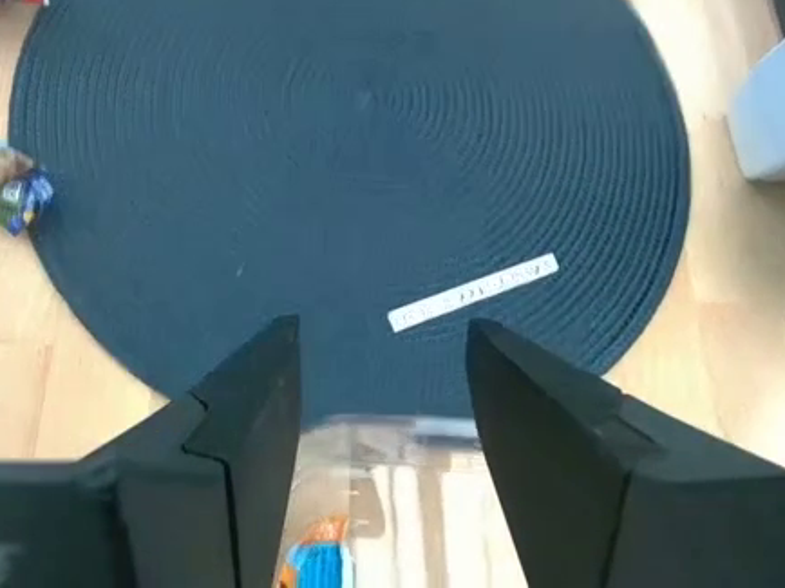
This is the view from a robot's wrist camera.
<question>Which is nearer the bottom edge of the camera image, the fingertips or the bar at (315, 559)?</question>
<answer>The bar at (315, 559)</answer>
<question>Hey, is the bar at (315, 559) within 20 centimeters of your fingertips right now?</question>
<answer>Yes</answer>
